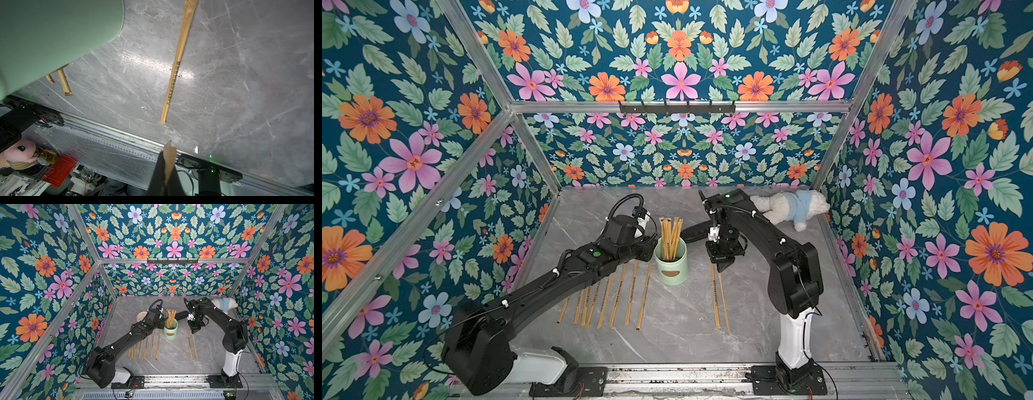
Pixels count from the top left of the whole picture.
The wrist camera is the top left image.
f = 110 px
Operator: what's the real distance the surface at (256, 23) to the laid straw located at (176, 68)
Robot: Looks like 0.105 m.
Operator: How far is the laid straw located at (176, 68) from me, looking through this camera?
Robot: Roughly 0.174 m.
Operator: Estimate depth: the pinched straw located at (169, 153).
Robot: It's about 0.087 m away.
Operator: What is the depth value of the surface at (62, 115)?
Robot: It's about 0.362 m away.
